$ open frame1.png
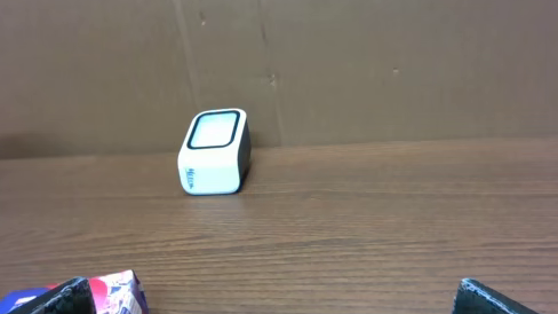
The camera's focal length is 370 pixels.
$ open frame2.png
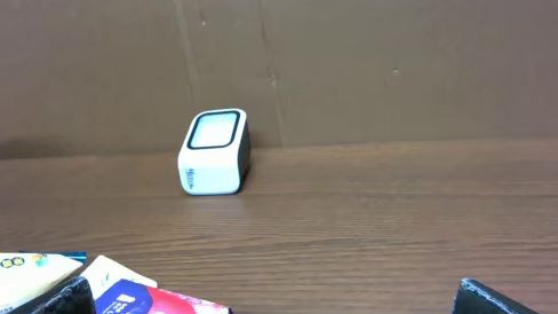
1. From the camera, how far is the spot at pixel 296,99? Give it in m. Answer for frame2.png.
Roughly 0.619 m.
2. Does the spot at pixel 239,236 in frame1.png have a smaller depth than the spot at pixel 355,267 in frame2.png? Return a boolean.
False
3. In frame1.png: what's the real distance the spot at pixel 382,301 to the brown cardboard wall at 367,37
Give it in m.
Roughly 0.383 m.
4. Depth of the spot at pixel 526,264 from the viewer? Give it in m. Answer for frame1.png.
Roughly 0.334 m.
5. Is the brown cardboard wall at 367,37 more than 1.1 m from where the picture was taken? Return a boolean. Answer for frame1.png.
False
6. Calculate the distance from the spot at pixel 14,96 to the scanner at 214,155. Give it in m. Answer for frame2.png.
Roughly 0.535 m.
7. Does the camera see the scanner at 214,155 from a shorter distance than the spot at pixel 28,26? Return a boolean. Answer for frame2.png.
True
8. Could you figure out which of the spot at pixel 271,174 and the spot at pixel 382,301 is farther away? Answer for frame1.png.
The spot at pixel 271,174.
